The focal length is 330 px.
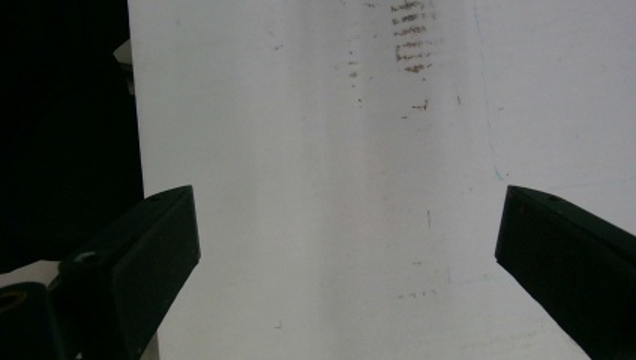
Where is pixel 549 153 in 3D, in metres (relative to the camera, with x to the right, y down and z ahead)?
(0.207, -0.023, 0.288)

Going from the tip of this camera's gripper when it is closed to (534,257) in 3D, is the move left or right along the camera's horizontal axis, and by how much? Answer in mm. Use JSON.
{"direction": "right", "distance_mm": 47}

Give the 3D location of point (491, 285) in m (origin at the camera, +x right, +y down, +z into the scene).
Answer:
(0.153, 0.094, 0.285)

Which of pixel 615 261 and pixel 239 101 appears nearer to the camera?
pixel 615 261

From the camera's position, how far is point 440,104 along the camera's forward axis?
0.932 ft

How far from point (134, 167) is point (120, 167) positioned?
1.5cm

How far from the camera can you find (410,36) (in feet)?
0.930

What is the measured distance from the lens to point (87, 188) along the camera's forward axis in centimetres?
37.3

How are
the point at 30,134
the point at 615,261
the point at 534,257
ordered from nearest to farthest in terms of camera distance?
the point at 615,261, the point at 534,257, the point at 30,134

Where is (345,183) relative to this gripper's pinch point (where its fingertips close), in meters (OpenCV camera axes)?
(0.015, -0.003, 0.167)

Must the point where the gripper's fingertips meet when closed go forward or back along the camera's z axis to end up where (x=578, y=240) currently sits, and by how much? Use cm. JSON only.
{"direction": "back", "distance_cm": 4.3}

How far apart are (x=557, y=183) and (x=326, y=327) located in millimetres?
241

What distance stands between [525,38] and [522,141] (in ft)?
0.304

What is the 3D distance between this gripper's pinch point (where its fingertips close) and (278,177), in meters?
0.170

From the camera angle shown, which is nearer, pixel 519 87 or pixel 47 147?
pixel 519 87

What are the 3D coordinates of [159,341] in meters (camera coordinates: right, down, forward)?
(-0.132, 0.136, 0.272)

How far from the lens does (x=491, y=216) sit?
0.937 ft

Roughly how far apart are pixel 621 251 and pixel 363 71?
0.244 metres

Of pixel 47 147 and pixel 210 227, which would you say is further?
pixel 47 147

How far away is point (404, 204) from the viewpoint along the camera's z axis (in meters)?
0.282

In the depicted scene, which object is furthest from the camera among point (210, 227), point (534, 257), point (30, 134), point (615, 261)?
point (30, 134)

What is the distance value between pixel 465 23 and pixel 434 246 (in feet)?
0.652

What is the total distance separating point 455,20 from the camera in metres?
0.285

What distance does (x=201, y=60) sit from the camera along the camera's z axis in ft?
0.900

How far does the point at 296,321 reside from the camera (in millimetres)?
277

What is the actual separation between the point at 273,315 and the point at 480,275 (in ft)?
0.602

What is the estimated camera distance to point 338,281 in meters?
0.279
